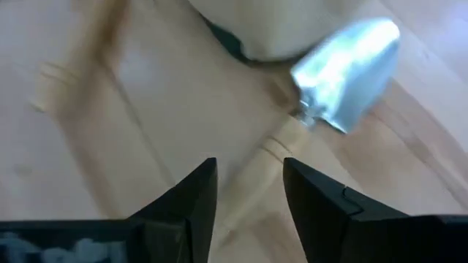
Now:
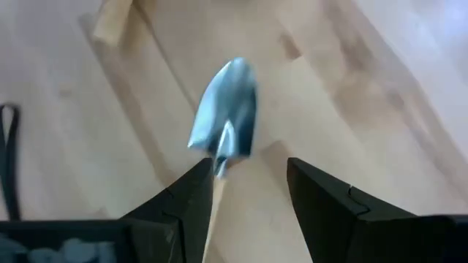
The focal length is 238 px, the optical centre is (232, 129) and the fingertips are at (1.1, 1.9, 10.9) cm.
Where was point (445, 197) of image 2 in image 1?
out of view
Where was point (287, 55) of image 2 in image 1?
[273, 103]
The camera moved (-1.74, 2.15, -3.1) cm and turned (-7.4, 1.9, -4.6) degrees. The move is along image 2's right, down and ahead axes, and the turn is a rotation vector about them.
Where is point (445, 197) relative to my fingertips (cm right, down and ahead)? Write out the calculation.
Match in image 1: out of view, so can't triangulate
Estimated depth ≈ 15.9 cm
Right of the camera ≈ 14.4 cm
Down from the camera ≈ 4.6 cm
Offset = (right, down, depth) − fingertips = (14.4, 4.6, 15.9) − (1.1, 1.9, 10.9) = (13.3, 2.7, 5.0) cm
Between the fingers? no
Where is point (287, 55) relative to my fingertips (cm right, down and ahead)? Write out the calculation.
Match in image 1: (273, 103)
Lens distortion: small
Corrected for the turn = (273, 103) rotated by (7.4, -1.9, 4.6) degrees = (269, 75)
Parallax in y = 75 − 55 = 20 px
Pixels from centre = 75 − 129 = -54 px
Depth = (focal length × move down − pixels from centre × move ahead) / parallax = (238 × 2.15 − (-54) × (-3.1)) / 20 = (511.7 − 167.4) / 20 = 344.3 / 20 = 17.2 cm
Right of the camera = (x − centre x) × depth / focal length = (287 − 232) × 17.2 / 238 = 4.0 cm
Down from the camera = (y − centre y) × depth / focal length = (55 − 129) × 17.2 / 238 = -5.3 cm
Offset = (right, down, depth) − fingertips = (4.0, -5.3, 17.2) − (1.1, 1.9, 10.9) = (2.9, -7.2, 6.3) cm
Between the fingers? no
